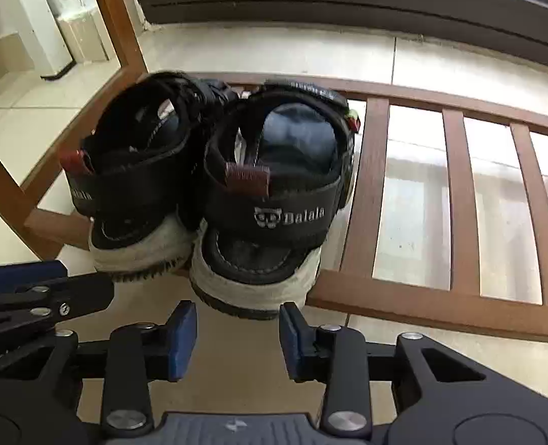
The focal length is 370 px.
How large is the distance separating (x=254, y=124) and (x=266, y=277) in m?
0.079

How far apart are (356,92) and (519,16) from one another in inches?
13.71

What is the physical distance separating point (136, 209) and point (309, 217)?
0.283ft

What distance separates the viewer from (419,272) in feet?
0.889

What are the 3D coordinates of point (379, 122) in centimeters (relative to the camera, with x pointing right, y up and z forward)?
(9.1, 8.4, 30.5)

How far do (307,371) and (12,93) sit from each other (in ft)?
2.391

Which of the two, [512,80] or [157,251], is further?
[512,80]

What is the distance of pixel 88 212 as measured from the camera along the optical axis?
0.181 m

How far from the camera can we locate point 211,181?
0.571 feet

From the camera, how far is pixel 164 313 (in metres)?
0.268

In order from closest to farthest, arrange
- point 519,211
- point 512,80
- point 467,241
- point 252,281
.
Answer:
point 252,281 < point 467,241 < point 519,211 < point 512,80

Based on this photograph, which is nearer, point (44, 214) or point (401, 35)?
point (44, 214)

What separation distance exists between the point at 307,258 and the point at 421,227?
15.0 cm

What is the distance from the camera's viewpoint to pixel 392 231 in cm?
29.5

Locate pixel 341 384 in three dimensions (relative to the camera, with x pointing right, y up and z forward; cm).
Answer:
(1.4, -3.3, 7.1)

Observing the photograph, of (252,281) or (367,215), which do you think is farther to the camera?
(367,215)

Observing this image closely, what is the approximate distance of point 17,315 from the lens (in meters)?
0.101

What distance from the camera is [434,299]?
20.3 cm

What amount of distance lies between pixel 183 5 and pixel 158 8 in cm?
5.5

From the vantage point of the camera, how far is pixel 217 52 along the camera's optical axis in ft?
1.663

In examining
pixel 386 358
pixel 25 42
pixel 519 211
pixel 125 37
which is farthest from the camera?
pixel 25 42

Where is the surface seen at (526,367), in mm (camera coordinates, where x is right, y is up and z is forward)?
(186, -104, 214)

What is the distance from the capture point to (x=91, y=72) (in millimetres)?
538
